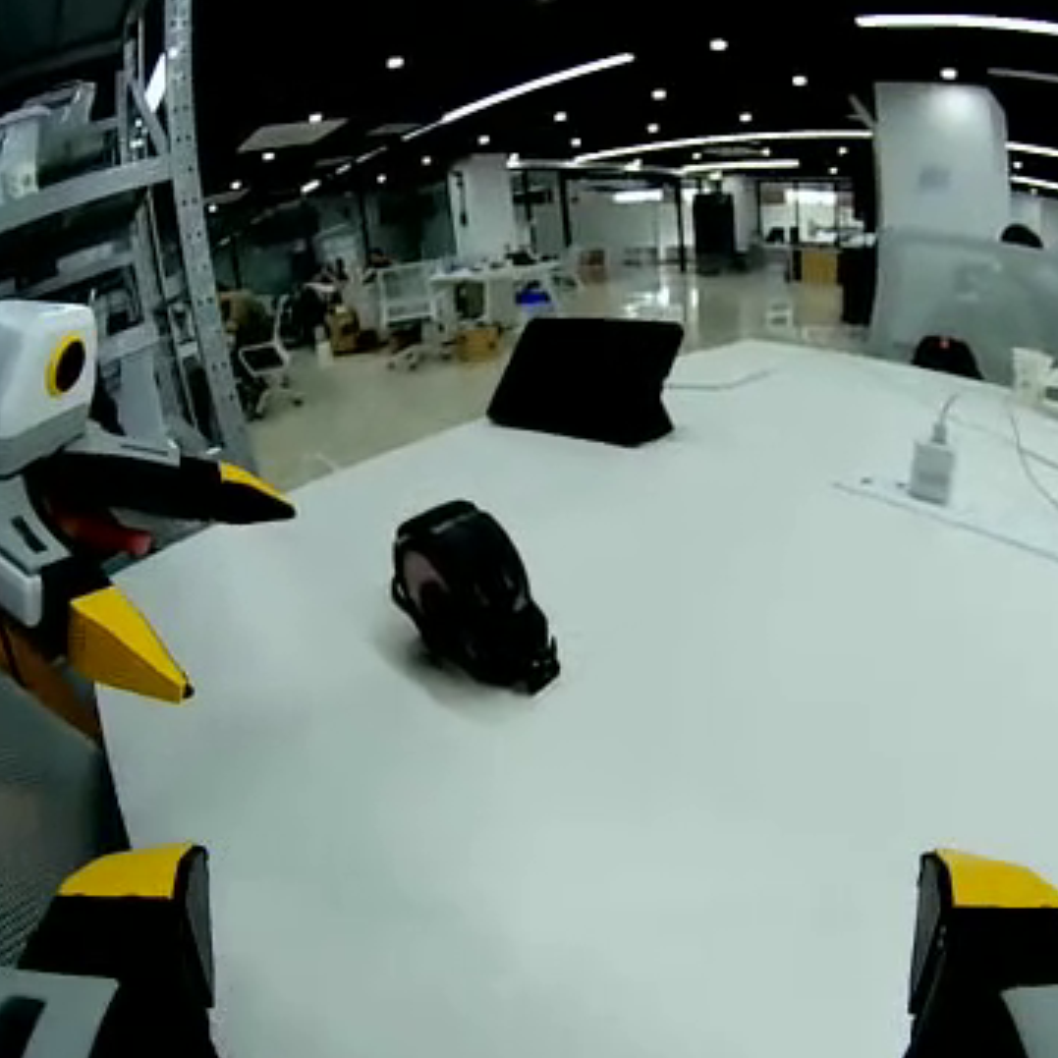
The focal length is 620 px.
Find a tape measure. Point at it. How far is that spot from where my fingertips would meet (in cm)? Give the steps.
Where the fingertips would meet: at (582, 838), depth ~ 12.5 cm
Tape measure: at (470, 587), depth ~ 31.1 cm
Forward = object depth - fingertip depth = 31.1 - 12.5 = 18.6 cm
Right of the fingertips ~ -5.1 cm
Down from the fingertips ~ -4.4 cm
Straight-line distance = sqrt(forward**2 + right**2 + down**2) = sqrt(18.6**2 + (-5.1)**2 + (-4.4)**2) = 19.8 cm
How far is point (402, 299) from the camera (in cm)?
503.9
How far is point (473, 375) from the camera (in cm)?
417.7
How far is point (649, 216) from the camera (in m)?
5.312
